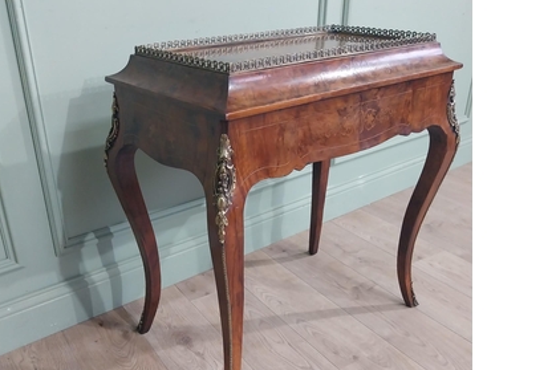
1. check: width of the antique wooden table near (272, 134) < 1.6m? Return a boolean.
true
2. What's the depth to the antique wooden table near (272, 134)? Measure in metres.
1.40
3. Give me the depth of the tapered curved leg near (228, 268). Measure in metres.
1.43
